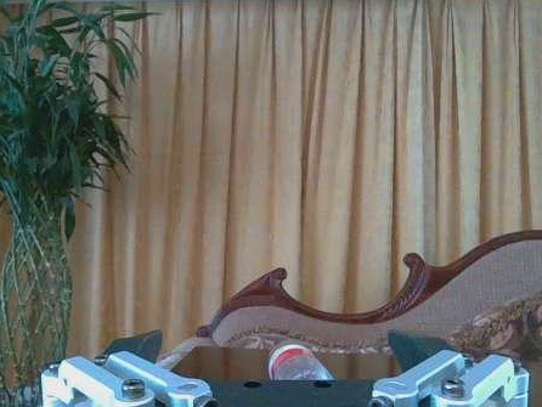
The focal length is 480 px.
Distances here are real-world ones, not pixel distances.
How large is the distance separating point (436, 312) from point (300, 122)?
1.23m

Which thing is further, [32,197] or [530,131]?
[530,131]

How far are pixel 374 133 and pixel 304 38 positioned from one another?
2.133 ft

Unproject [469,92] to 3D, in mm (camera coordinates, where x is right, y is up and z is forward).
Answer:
(1051, 584, 2603)

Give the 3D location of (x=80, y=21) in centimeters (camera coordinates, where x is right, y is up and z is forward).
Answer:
(-82.6, 79.1, 207.9)

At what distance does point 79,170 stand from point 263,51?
128.4 cm

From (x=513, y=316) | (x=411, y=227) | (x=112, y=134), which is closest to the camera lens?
(x=513, y=316)

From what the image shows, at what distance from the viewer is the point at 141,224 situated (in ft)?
8.59

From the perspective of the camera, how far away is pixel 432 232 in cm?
253.0

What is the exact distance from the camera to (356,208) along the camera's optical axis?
2.59 m

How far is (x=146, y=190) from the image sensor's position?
2.64 m

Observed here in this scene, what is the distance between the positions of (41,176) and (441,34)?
2.16 m

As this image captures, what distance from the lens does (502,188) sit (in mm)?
2572

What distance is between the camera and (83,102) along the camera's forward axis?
203.2cm

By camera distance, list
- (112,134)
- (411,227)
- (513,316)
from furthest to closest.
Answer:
(411,227) → (112,134) → (513,316)

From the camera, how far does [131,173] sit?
2644 millimetres

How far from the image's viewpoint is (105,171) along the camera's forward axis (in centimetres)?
266.1

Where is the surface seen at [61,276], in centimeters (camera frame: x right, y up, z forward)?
(-89.9, -31.3, 200.1)

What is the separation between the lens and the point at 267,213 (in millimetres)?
2600

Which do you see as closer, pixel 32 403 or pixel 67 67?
pixel 32 403

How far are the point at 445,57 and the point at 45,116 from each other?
203.6 cm

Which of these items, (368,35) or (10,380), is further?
(368,35)

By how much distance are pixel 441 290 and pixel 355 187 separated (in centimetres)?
80.3
